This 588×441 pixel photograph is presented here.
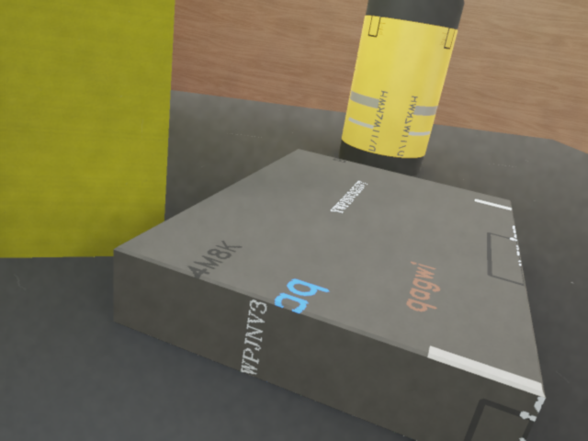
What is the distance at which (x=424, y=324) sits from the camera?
0.130 metres

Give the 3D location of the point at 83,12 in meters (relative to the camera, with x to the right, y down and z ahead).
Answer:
(-0.068, -0.067, 0.155)

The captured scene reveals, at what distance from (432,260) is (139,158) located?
0.372 ft

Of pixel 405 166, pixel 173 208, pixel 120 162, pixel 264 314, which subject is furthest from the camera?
pixel 405 166

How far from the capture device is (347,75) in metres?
2.657

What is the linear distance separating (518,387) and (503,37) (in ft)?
8.432

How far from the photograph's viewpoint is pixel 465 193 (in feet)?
0.822

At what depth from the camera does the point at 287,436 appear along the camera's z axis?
12.3 centimetres

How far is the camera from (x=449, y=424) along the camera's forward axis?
0.122 m

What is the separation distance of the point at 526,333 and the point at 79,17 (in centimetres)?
16.7

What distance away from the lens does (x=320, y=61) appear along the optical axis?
269.2cm

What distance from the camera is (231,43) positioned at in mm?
2866

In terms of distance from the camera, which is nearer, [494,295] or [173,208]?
[494,295]

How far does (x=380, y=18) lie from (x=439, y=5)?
0.128 ft

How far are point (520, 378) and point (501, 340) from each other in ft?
0.049

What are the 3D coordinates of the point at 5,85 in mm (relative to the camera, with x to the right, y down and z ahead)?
(-94, -44, 156)

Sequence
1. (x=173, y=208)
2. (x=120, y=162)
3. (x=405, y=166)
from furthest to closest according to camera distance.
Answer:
(x=405, y=166) > (x=173, y=208) > (x=120, y=162)

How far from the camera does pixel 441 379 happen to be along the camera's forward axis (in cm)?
11.9

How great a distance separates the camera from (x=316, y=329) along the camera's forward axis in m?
0.127

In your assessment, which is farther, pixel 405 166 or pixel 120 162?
pixel 405 166

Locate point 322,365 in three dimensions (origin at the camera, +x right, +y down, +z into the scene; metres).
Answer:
(0.008, 0.039, 0.130)

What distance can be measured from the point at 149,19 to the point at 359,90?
21.8cm
